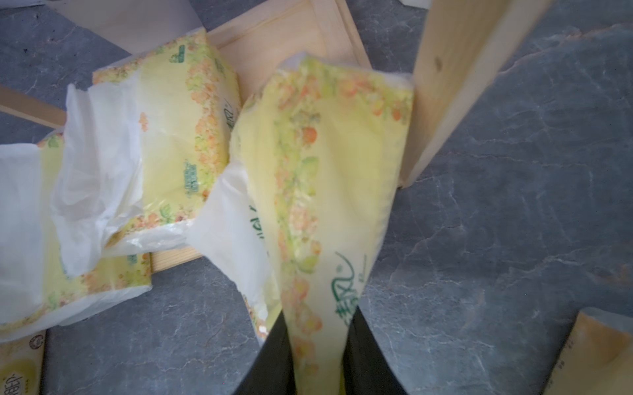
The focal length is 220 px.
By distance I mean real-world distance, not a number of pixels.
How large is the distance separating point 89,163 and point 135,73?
0.208ft

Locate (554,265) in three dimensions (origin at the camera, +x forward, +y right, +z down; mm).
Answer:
(134, 143, 42)

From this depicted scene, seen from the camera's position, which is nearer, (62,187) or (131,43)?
(62,187)

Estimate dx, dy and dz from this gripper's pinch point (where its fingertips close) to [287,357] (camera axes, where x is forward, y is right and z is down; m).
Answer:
(-0.036, -0.009, -0.009)

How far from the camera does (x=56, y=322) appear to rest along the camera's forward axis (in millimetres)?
141

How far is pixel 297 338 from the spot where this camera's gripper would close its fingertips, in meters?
0.035

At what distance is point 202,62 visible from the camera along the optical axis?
0.145m

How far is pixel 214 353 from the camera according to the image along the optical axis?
0.570 feet

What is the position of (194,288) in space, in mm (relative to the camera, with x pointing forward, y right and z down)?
(187, -104, 76)

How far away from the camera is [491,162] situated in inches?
5.98

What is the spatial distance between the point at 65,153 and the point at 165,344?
0.503 feet

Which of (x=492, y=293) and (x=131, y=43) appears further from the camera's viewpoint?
(x=131, y=43)

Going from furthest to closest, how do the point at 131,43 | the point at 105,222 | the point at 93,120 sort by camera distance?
1. the point at 131,43
2. the point at 93,120
3. the point at 105,222

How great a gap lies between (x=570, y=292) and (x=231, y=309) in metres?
0.225

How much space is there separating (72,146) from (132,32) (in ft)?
0.305

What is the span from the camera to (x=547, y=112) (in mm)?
149

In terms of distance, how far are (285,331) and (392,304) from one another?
10.9 centimetres

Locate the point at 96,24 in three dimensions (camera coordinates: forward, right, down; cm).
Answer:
(16.0, -16.0, -11.3)

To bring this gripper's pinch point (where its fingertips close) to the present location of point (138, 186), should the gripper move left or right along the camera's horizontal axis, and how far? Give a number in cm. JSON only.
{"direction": "left", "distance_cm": 10.9}

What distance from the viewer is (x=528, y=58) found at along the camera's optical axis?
0.158 m

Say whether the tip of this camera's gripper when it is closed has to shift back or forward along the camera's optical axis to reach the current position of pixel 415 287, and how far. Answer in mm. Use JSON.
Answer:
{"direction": "forward", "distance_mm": 54}

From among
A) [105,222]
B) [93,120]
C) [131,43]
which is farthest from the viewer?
[131,43]

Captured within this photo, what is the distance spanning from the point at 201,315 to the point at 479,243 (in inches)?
8.43

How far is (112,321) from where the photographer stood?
20.1 cm

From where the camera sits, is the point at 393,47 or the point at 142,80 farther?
the point at 393,47

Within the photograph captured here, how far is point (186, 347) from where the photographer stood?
18.0cm

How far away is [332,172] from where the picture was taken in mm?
61
